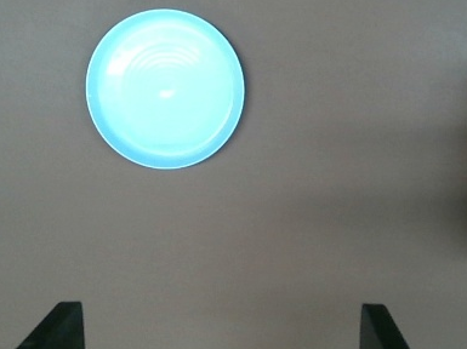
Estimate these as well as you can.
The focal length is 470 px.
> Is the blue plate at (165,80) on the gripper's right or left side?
left
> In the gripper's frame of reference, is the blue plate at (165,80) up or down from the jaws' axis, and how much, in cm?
up 11.3
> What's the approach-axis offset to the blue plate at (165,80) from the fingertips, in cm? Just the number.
40.5
